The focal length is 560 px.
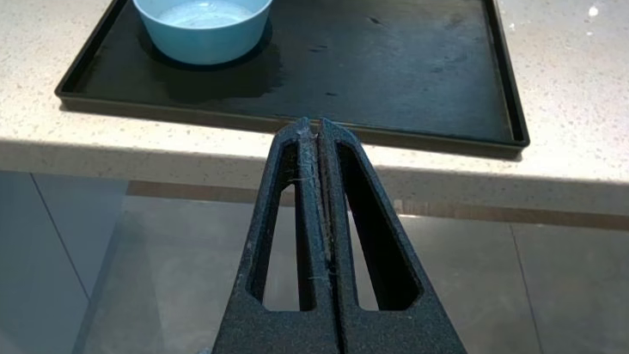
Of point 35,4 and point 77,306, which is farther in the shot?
point 77,306

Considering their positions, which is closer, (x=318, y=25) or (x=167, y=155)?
(x=167, y=155)

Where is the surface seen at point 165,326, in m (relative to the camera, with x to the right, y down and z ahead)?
(-0.322, 0.322, 1.183)

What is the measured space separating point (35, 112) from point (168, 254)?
0.911m

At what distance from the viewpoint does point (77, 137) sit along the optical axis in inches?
16.18

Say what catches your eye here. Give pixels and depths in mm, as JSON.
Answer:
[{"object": "tray", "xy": [403, 74], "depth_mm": 483}, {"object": "bowl", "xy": [203, 7], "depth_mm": 517}]

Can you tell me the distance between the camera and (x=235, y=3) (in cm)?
51.5

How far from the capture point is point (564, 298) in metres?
1.316

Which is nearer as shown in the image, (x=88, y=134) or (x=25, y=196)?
(x=88, y=134)

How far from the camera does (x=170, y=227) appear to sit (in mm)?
1350

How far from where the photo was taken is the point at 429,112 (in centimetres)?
45.2

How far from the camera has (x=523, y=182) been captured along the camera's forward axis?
16.91 inches

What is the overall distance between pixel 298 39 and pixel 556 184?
24.4 centimetres

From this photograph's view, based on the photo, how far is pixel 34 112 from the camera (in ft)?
1.399

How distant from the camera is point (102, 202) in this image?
44.43 inches

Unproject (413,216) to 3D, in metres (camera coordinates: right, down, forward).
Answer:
(0.244, 0.100, 1.433)

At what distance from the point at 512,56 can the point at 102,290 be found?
3.362 feet

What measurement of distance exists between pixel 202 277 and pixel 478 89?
3.069ft
